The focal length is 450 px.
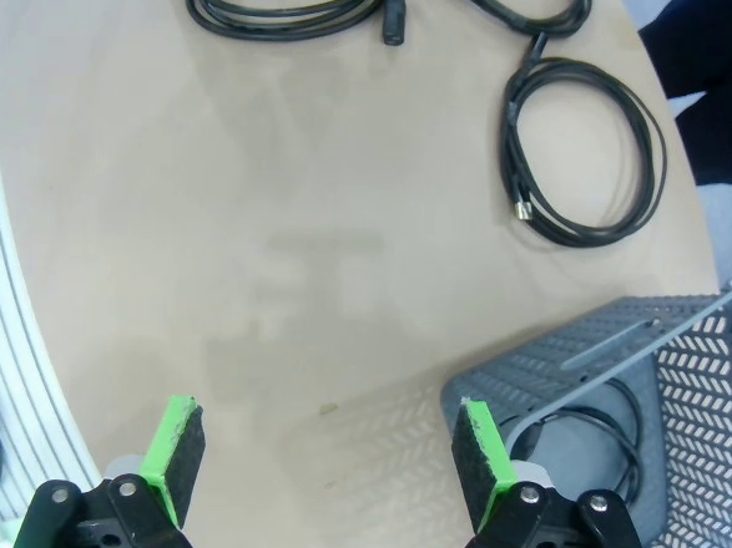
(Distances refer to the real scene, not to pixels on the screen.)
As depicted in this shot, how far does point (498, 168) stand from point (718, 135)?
1.828ft

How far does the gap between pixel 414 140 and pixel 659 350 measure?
0.28 m

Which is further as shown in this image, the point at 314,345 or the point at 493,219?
the point at 493,219

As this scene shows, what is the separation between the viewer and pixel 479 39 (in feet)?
1.08

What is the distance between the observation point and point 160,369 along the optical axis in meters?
0.29

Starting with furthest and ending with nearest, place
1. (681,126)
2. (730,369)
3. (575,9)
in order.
(681,126) > (575,9) > (730,369)

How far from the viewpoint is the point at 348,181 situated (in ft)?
1.02

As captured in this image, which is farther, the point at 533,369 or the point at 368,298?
the point at 368,298

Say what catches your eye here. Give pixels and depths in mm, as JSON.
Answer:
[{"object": "coil", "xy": [513, 140], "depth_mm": 316}, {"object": "grey basket", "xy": [679, 389], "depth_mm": 323}]

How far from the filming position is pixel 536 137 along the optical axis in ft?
1.10

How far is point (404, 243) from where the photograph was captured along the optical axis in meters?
0.32

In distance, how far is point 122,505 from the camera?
7.7 cm

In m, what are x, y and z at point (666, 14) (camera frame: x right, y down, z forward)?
(0.534, -0.468, 0.582)

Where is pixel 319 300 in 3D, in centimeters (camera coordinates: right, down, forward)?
(-3.2, 1.8, 30.9)

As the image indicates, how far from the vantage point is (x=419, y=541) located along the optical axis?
1.049ft

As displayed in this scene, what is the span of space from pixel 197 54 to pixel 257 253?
0.522 feet

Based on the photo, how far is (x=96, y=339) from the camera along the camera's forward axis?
0.28 metres

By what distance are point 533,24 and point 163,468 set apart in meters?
0.39
